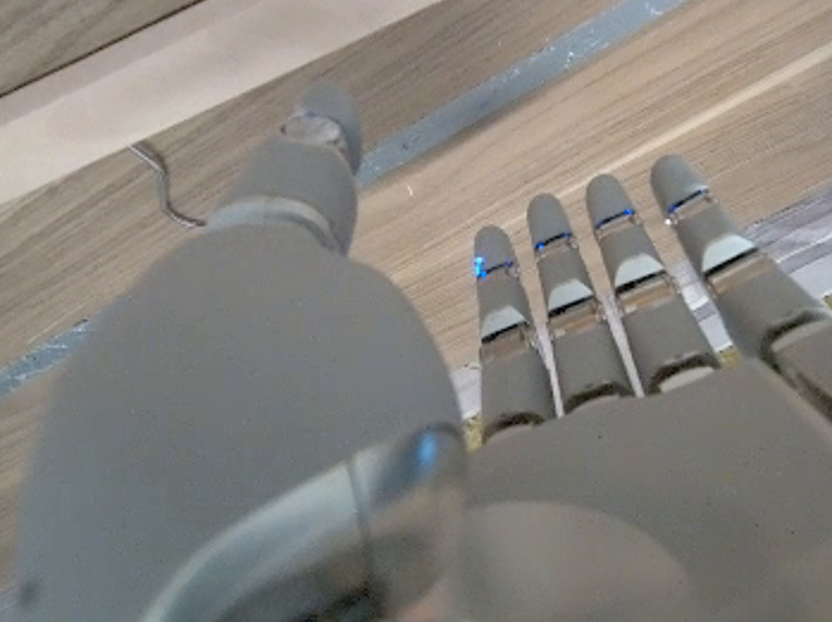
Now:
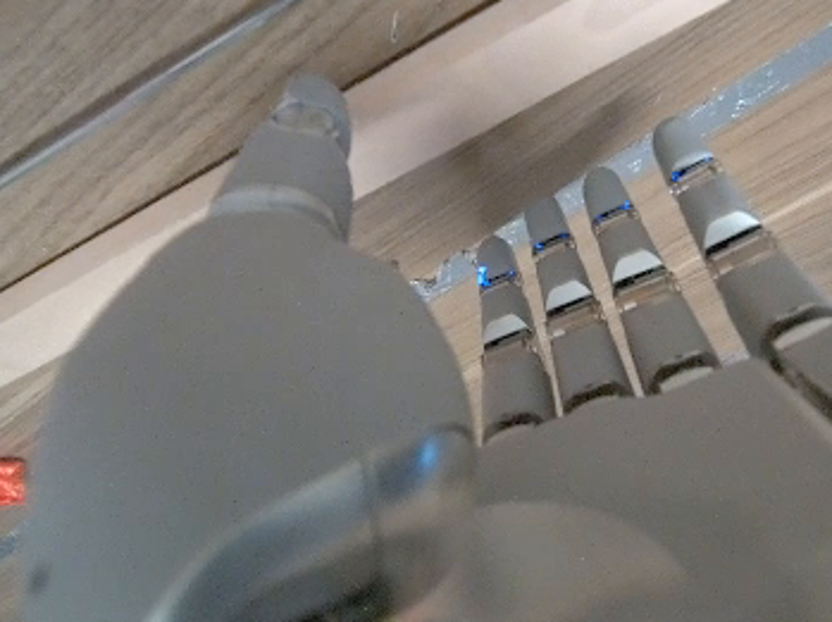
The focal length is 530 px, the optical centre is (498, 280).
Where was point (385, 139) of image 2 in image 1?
[244, 47]
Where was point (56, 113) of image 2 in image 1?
out of view
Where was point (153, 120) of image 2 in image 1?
[15, 6]
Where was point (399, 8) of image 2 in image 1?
out of view
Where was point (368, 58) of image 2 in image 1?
out of view
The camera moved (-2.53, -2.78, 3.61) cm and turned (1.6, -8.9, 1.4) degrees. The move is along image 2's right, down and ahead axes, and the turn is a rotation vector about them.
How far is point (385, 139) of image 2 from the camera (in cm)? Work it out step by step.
Same point in image 1: (244, 47)
Lens distortion: small, but non-square pixels can throw off triangulation
Depth ≈ 15.7 cm
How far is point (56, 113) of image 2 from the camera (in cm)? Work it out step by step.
Same point in image 1: out of view, so can't triangulate
Depth ≈ 14.5 cm
